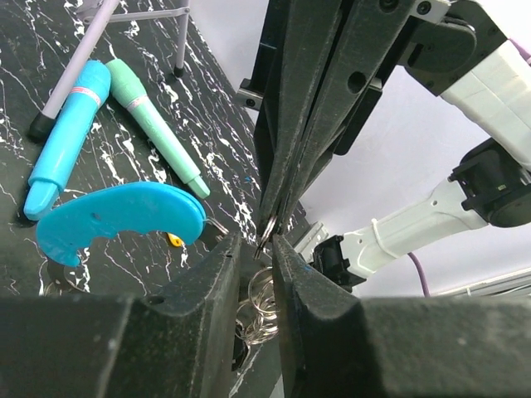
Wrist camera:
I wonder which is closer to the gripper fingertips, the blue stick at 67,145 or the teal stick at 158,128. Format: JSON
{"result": "blue stick"}
